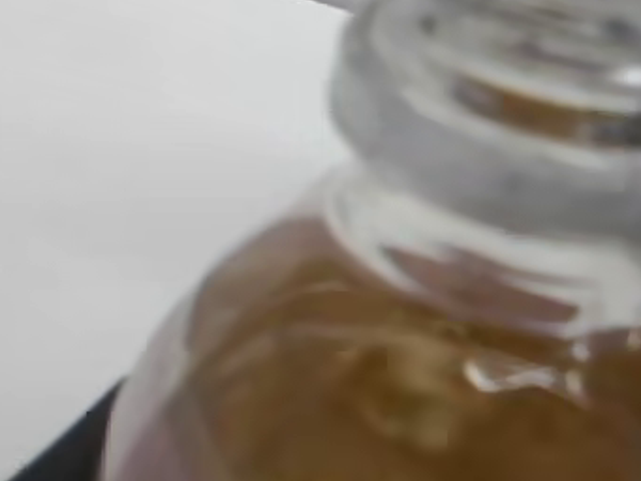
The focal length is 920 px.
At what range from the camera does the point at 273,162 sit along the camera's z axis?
461mm

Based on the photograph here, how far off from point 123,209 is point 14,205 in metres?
0.04

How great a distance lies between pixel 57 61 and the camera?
1.709ft

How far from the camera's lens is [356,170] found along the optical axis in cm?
47.0

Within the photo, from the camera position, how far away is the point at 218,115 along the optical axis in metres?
0.49

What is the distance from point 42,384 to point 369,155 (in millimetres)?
228

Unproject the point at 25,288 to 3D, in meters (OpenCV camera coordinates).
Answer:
(-0.108, 0.017, 0.353)

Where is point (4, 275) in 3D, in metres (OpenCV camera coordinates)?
(-0.117, 0.012, 0.357)

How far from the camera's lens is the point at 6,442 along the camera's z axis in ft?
0.96

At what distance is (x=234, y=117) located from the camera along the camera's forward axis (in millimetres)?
495

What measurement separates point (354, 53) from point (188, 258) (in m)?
0.26

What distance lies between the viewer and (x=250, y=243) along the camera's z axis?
398 mm

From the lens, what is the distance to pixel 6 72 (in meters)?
0.50

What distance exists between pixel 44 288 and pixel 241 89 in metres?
0.21

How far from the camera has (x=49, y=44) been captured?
0.54 metres

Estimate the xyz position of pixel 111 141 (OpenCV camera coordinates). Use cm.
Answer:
(-10.1, -4.8, 45.4)
